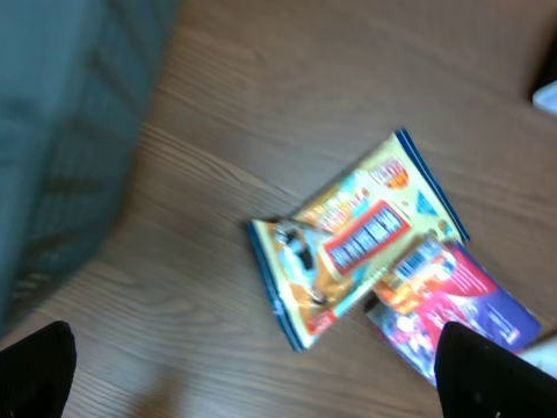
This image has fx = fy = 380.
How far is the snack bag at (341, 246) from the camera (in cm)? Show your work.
Real size ≈ 21.6 cm
Edge pixels: (268, 292), (438, 186)
Apparent size = √((438 - 268)² + (292 - 186)²) = 200 px
Depth = focal length × real size / apparent size = 380 × 21.6 / 200 = 41.0 cm
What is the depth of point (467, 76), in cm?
42.5
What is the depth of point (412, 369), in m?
0.433
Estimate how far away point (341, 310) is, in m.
0.365
